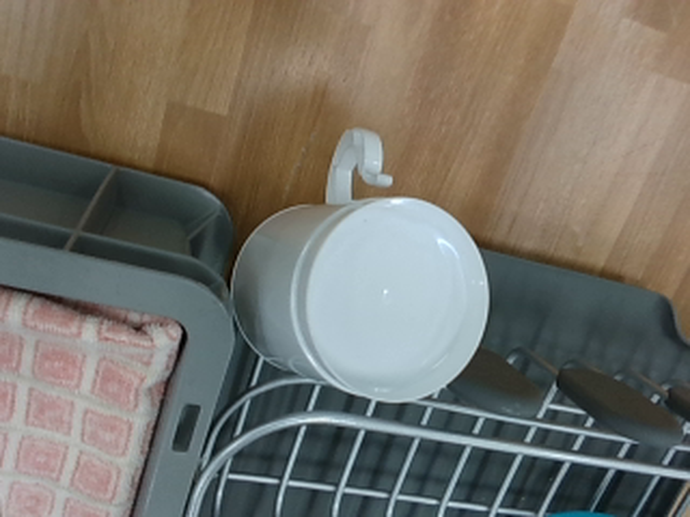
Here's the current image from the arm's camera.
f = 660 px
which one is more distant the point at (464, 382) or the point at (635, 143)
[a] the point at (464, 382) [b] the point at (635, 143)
b
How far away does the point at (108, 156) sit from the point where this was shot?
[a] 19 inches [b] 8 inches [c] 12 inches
c
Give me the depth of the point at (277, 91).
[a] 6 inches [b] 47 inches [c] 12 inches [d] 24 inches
c
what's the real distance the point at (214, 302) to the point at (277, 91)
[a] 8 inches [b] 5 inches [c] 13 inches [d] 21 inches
b
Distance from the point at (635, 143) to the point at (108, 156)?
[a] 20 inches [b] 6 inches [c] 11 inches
c
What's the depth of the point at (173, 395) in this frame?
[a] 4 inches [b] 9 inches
b
